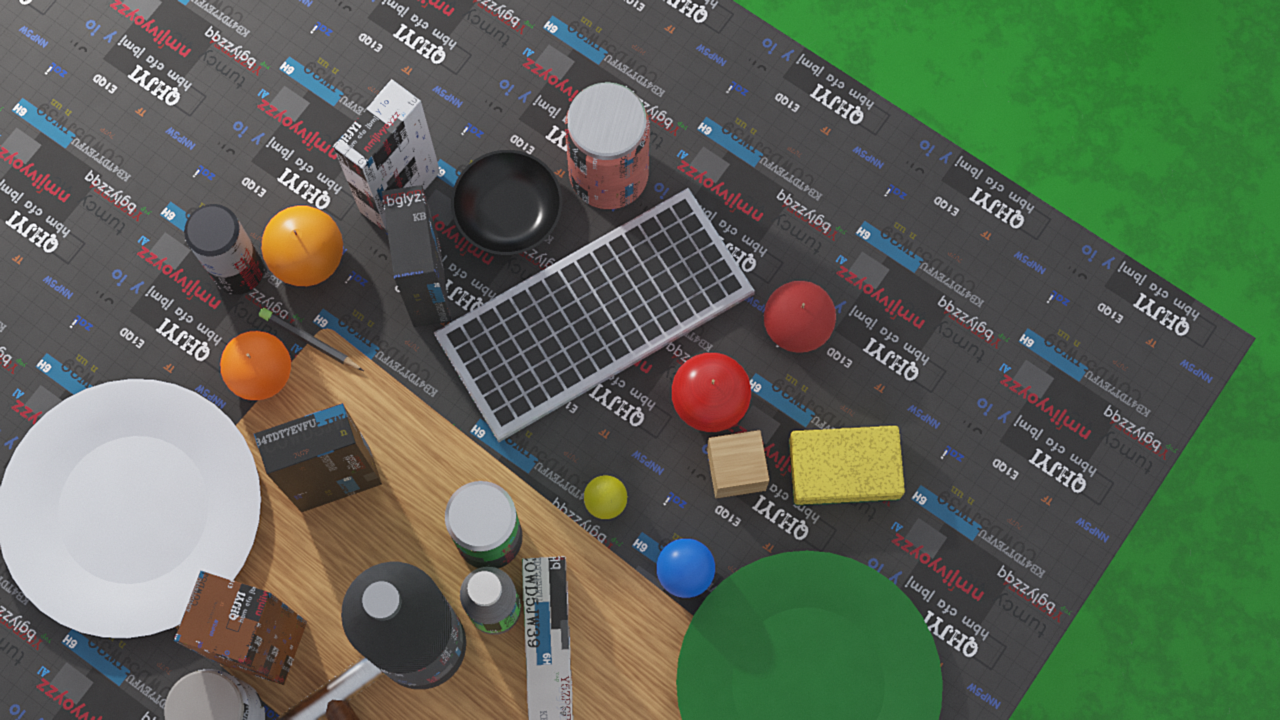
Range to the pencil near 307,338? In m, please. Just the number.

1.95

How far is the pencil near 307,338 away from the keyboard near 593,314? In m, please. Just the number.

0.29

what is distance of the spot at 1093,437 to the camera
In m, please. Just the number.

1.93

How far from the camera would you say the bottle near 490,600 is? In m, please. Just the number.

1.75

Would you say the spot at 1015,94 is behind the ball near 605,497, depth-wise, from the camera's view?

yes

